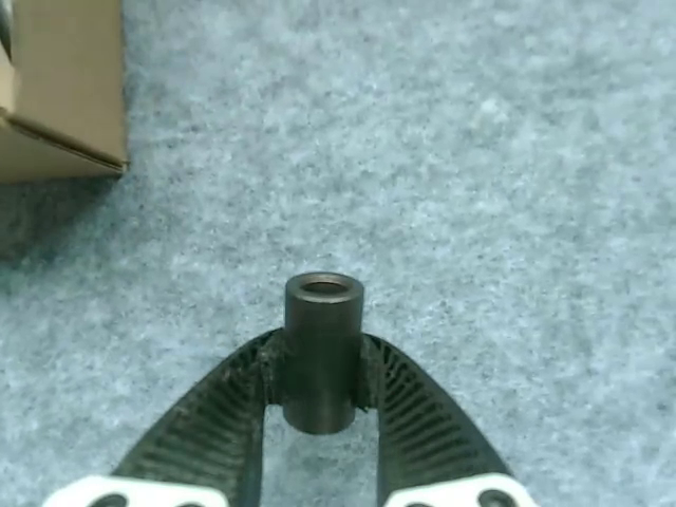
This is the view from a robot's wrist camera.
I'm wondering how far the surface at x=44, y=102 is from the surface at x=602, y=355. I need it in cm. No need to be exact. 16
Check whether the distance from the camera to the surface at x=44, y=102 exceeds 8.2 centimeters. yes
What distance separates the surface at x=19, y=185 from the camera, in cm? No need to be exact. 16
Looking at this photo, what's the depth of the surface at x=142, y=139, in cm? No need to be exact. 16
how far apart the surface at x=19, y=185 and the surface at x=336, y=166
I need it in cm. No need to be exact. 11
